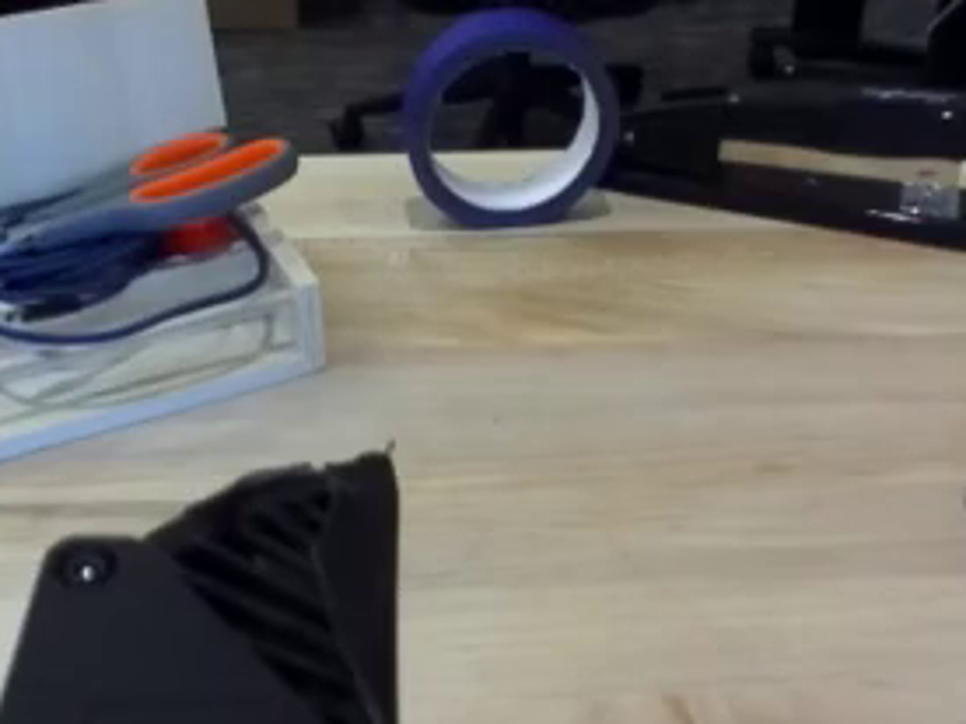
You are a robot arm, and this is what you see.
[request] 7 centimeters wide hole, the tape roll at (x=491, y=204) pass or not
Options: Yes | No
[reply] No
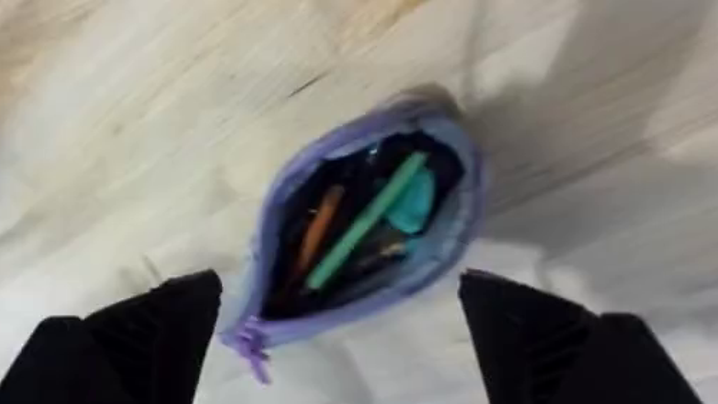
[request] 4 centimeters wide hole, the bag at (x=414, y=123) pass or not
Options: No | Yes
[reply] No
